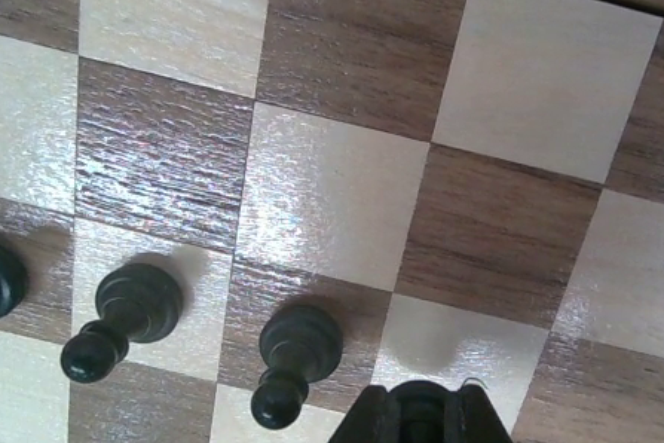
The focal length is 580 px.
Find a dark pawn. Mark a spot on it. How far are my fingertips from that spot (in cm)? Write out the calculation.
Where the fingertips would meet: at (426, 419), depth ≈ 9.5 cm
Dark pawn: at (140, 302), depth ≈ 10.5 cm
Forward = object depth - fingertip depth = 10.5 - 9.5 = 1.0 cm
Right of the fingertips ≈ -5.2 cm
Down from the fingertips ≈ -1.8 cm
Distance = sqrt(forward^2 + right^2 + down^2) = sqrt(1.0^2 + (-5.2)^2 + (-1.8)^2) = 5.6 cm
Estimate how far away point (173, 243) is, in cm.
10.8
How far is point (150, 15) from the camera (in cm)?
9.5
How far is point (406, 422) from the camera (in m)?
0.090
